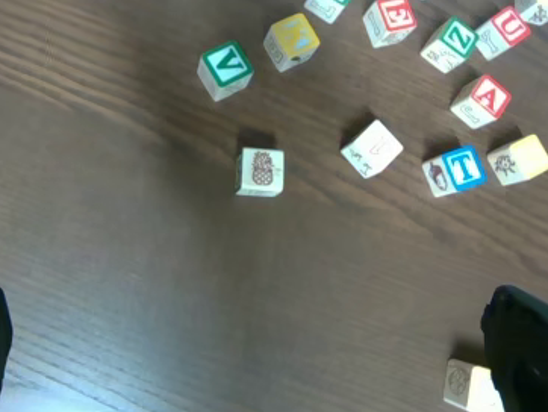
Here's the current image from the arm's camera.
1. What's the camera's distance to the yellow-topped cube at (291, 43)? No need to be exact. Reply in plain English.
Roughly 38 cm.
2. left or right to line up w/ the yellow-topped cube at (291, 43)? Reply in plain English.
Right.
